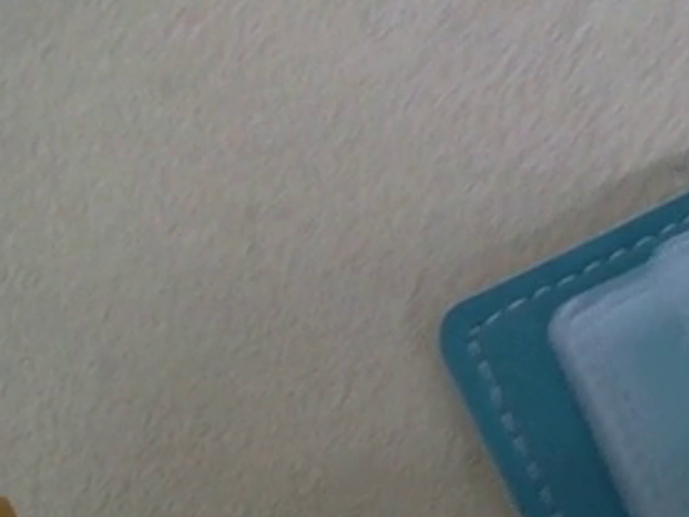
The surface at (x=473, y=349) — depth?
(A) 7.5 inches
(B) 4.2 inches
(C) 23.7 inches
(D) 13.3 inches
B
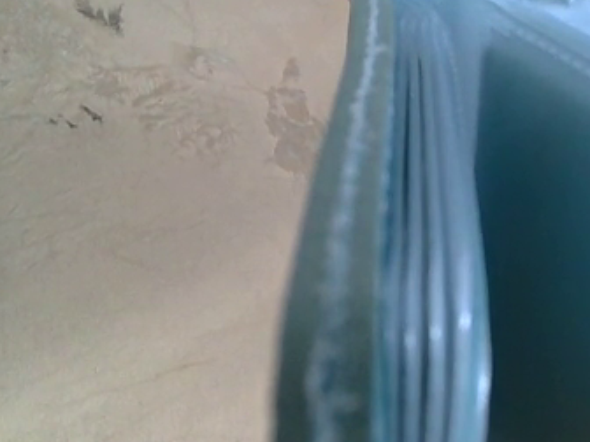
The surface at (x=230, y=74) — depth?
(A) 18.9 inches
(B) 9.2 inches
A
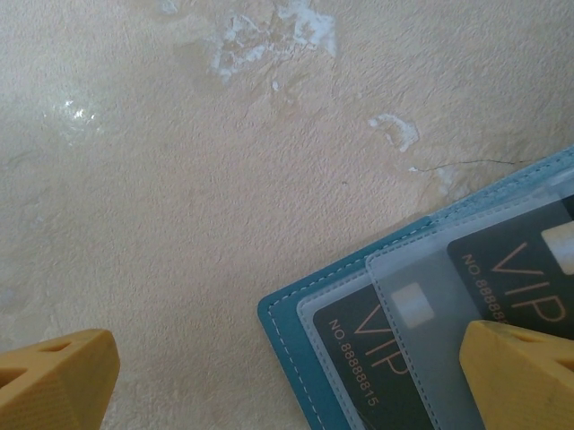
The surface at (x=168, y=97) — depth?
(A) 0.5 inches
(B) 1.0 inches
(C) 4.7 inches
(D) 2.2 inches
C
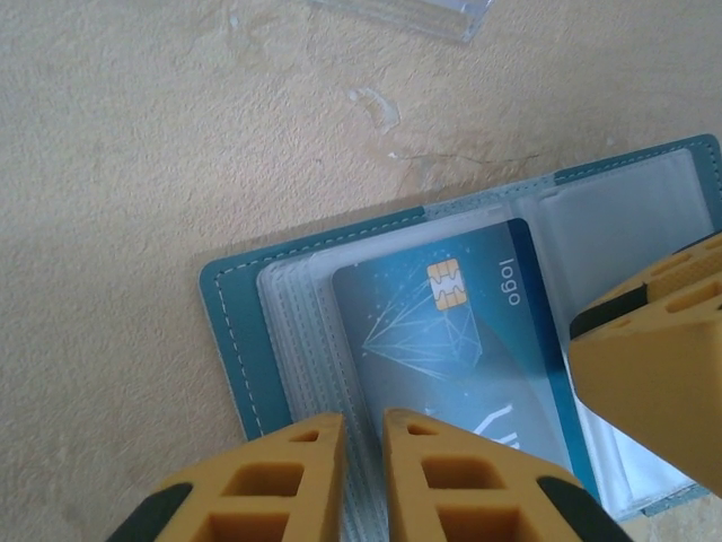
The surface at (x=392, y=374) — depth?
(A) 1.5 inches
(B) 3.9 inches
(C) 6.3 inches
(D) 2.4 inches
B
